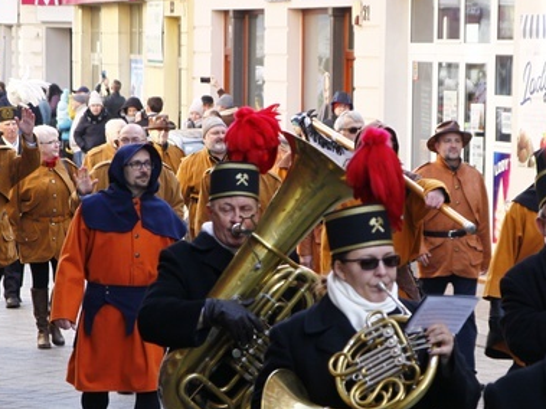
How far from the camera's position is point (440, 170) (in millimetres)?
13122

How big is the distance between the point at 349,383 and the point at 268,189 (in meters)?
7.24

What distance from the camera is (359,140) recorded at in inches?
229

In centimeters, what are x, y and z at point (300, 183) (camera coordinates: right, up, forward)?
(10, 7, 632)

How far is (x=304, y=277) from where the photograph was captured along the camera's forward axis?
6498 millimetres

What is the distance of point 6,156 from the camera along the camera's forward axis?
41.0 feet

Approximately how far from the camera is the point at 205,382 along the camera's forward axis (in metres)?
6.75

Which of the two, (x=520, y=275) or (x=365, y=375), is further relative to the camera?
(x=520, y=275)

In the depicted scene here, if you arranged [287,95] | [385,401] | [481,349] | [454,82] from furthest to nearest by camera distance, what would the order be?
[287,95] → [454,82] → [481,349] → [385,401]

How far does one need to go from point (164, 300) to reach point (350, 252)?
1.54m

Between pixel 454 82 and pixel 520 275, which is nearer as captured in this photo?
pixel 520 275

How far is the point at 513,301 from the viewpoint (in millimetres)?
6795

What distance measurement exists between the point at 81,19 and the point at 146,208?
30186 mm

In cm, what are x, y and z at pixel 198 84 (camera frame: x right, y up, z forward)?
(-120, 193, 2898)

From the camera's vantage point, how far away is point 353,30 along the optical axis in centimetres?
2257

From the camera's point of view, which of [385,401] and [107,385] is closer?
[385,401]

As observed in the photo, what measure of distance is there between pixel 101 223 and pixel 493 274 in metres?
2.23

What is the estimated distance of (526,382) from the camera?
14.0ft

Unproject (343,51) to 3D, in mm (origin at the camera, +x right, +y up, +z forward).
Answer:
(909, 1975, 23201)

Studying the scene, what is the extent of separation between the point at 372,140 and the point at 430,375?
0.90 metres

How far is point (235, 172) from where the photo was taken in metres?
6.93

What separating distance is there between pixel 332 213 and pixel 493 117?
13856 mm

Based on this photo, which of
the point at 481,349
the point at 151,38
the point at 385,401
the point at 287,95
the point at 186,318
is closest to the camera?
the point at 385,401
